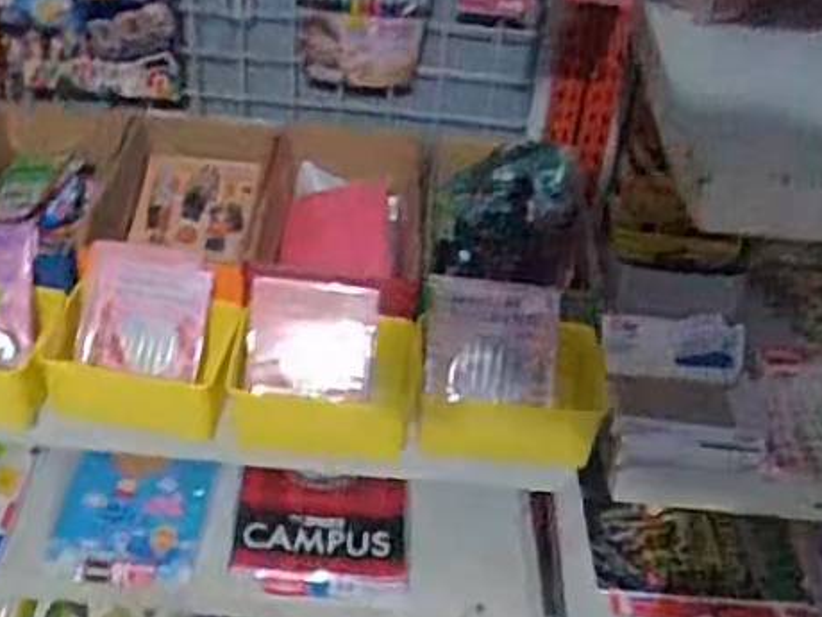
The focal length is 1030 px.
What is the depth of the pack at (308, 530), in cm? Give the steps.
Endpoints: (233, 530), (408, 530)
Actual size ≈ 18.1 cm
Size in the image = 408 − 233 = 175 px
Distance = focal length × actual size ÷ size in the image = 1030 × 18.1 ÷ 175 = 106.5 cm
